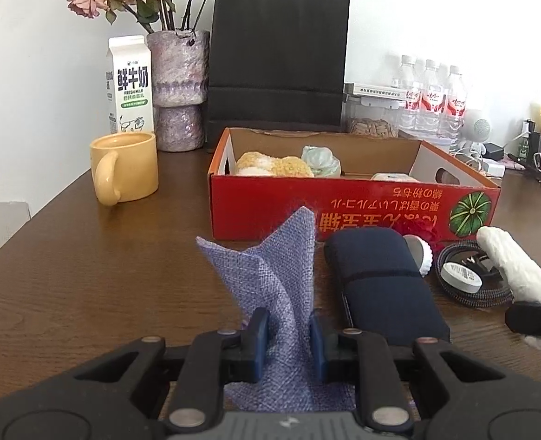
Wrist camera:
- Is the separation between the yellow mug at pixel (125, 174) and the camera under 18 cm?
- no
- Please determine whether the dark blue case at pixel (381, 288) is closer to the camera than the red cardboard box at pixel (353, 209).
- yes
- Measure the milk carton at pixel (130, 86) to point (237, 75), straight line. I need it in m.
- around 0.199 m
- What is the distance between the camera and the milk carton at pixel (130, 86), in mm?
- around 550 mm
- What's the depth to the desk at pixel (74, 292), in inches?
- around 10.4 in
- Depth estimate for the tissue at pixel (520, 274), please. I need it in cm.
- around 16.6 cm
